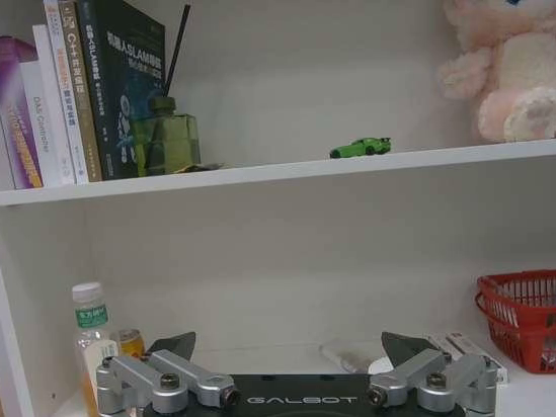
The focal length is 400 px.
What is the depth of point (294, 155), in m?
0.717
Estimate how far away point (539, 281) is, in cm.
72.6
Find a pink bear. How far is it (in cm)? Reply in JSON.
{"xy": [521, 68], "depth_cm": 54.4}
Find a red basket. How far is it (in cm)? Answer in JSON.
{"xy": [538, 311], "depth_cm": 56.7}
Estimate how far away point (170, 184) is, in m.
0.498
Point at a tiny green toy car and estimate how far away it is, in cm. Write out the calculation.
Position in the image: (361, 147)
Endpoints: (333, 150), (390, 144)
Span in the image = sqrt((390 - 333)^2 + (150 - 144)^2) = 57 px
Actual span ≈ 7.5 cm
Distance = focal length * actual span / span in the image = 400 * 7.5 / 57 = 52.6 cm
